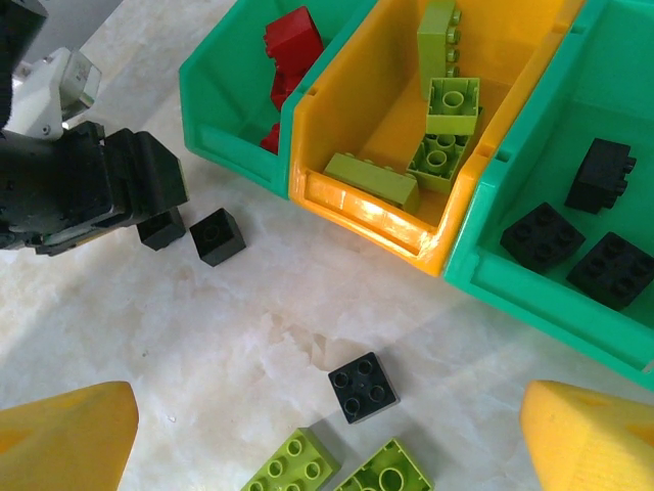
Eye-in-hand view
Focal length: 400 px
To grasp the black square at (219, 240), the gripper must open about 3.4 centimeters.
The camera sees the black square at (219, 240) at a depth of 30.4 centimeters.
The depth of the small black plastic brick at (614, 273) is 21.9 centimeters.
